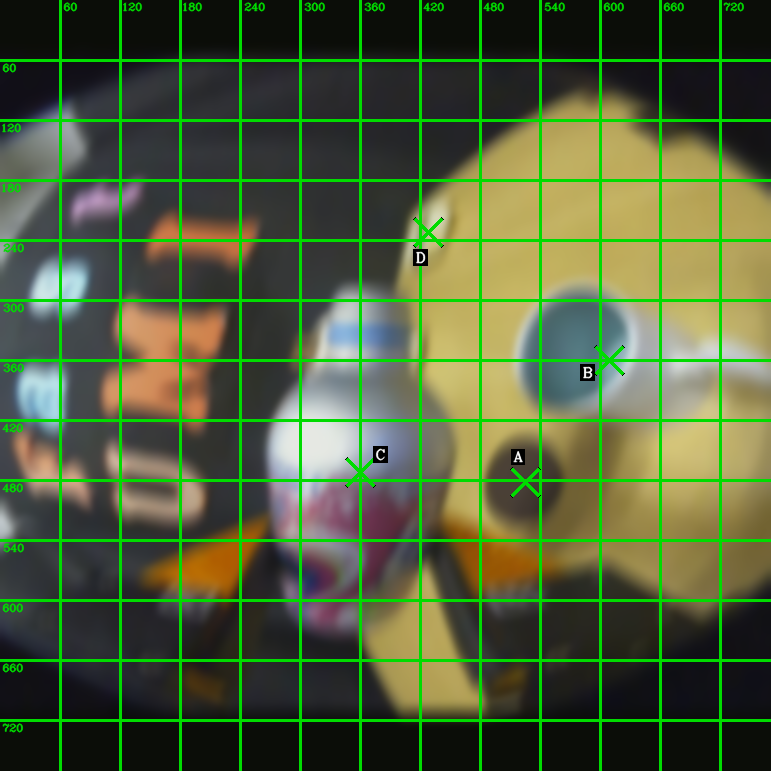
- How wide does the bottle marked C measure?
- approximately 6 centimeters
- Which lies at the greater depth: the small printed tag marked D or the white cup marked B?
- the small printed tag
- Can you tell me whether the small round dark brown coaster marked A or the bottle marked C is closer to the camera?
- the bottle
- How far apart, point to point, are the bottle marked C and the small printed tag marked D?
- approximately 52 centimeters
